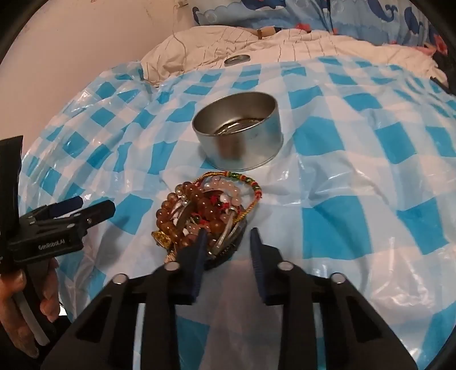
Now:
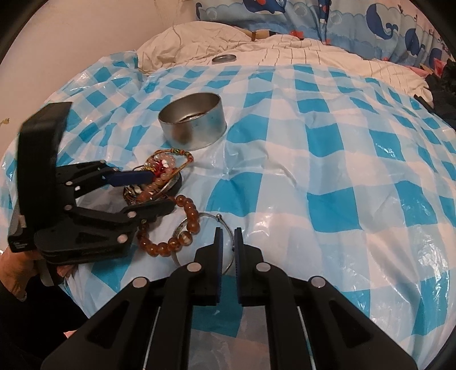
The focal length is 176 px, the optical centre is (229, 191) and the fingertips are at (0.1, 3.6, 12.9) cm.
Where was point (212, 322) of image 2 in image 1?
out of view
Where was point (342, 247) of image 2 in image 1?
[440, 266]
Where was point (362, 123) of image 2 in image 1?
[418, 119]
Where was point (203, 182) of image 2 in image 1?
[281, 215]
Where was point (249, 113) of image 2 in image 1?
[308, 115]
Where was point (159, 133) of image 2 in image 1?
[193, 149]
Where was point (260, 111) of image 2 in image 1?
[319, 111]
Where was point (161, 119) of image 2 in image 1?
[198, 129]
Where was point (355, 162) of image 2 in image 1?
[428, 166]
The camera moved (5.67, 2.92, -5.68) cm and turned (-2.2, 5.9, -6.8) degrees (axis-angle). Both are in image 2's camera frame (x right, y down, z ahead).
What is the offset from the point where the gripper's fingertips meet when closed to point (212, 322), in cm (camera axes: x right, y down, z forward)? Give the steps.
In image 1: out of view, so can't triangulate
Depth by eye ~ 11.3 cm
Right of the camera ~ -1.4 cm
Down from the camera ~ 10.7 cm
Offset = (right, down, depth) - fingertips = (-1.4, 10.7, 11.3) - (0.1, 3.6, 12.9) = (-1.5, 7.1, -1.6) cm
If I closed now, would that point be between the fingertips? no
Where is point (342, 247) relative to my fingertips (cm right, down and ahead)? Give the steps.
In image 1: (440, 266)
Lens distortion: too large to triangulate
Depth by eye ~ 12.0 cm
Right of the camera ~ 9.5 cm
Down from the camera ~ 4.8 cm
Offset = (right, down, depth) - fingertips = (9.5, 4.8, 12.0) - (0.1, 3.6, 12.9) = (9.4, 1.2, -0.9) cm
If I closed now, would that point be between the fingertips? no
